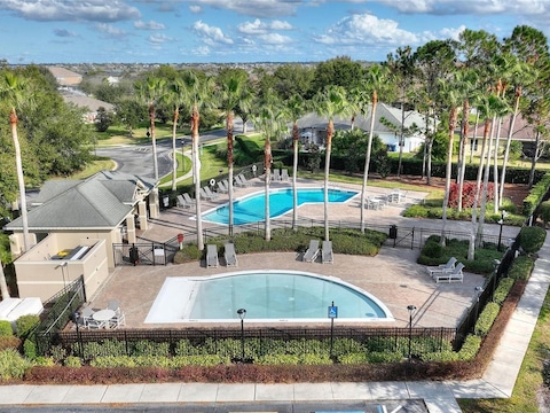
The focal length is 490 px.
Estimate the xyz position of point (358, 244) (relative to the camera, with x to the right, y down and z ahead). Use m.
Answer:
(4.61, 2.13, 27.18)

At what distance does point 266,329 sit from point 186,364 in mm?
3502

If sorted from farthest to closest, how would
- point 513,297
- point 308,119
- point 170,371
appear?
point 308,119, point 513,297, point 170,371

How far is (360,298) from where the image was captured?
865 inches

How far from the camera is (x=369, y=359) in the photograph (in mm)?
16601

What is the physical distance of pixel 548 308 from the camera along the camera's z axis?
20793mm

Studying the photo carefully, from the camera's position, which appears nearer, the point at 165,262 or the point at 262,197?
the point at 165,262

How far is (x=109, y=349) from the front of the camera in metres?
17.2

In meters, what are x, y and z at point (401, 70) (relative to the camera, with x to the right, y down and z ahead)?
(10.56, -11.32, 40.88)

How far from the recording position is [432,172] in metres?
47.4

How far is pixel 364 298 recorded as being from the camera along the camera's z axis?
21.9 metres

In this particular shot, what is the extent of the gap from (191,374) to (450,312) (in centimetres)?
1111

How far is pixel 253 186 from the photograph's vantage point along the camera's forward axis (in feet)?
144

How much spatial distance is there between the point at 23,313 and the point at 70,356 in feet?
12.2

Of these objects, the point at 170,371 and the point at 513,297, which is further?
the point at 513,297

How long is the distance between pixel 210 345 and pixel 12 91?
45.0 feet

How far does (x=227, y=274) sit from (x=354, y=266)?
6585mm

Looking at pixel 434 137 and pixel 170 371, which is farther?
pixel 434 137

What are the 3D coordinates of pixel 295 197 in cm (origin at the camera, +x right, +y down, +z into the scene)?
(124, -53, 3017)

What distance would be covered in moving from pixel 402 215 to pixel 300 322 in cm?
1747

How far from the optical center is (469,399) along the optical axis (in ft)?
49.4

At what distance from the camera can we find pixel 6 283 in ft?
75.8

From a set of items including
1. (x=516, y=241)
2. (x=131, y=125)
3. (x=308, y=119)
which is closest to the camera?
(x=516, y=241)
